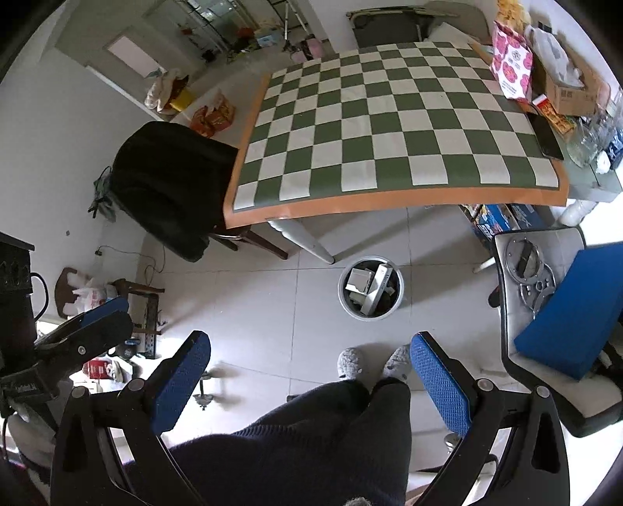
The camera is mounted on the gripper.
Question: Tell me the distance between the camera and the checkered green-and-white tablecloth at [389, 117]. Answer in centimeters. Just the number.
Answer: 47.8

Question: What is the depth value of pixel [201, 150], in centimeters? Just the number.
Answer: 99.0

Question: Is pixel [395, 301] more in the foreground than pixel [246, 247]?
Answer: yes

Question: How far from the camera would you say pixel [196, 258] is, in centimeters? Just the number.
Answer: 115.5

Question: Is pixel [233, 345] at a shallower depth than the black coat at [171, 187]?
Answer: no

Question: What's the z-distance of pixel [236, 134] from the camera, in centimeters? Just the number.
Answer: 188.9

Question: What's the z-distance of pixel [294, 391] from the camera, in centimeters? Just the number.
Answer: 113.2

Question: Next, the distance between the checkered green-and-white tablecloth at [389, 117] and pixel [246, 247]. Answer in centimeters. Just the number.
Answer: 118.6

